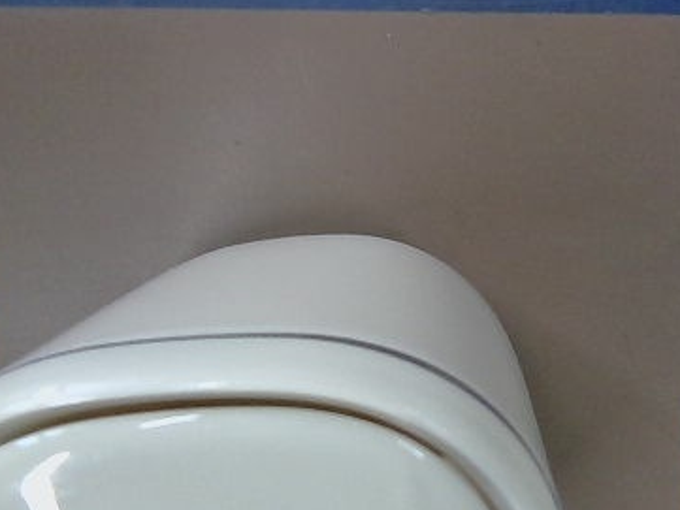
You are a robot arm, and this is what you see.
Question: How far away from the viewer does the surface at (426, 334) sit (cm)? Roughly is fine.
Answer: Somewhere near 18 cm.

